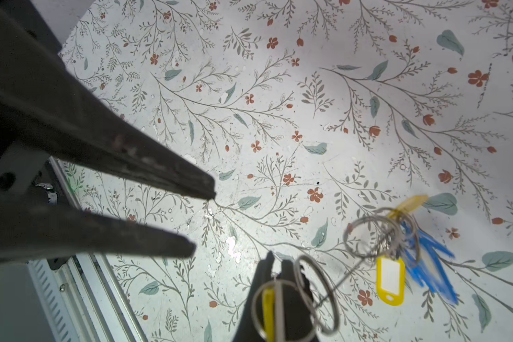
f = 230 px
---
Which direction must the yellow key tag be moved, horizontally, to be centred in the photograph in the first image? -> left
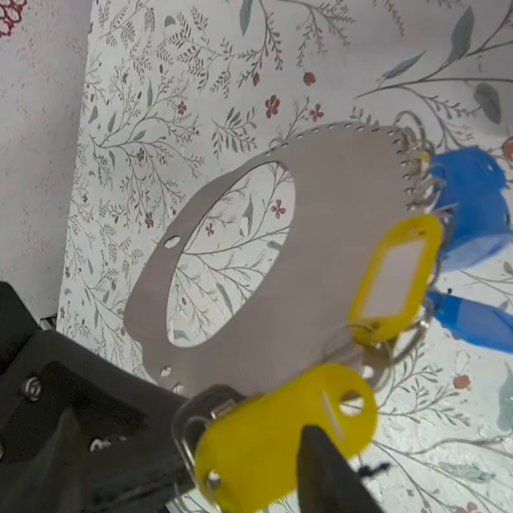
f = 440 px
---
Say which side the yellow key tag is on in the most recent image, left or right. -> right
